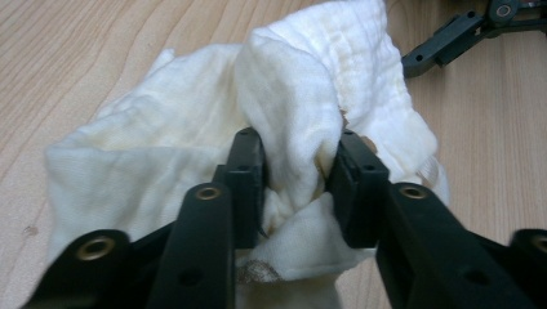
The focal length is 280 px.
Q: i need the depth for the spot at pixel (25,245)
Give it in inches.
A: 3.7 in
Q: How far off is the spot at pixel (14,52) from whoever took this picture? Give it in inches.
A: 4.7 in
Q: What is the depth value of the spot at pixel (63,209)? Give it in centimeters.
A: 8.8 cm
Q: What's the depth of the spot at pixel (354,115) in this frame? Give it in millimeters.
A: 110 mm
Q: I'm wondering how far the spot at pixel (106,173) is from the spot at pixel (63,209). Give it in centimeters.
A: 1.7 cm
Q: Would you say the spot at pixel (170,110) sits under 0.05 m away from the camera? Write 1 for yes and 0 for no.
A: 0
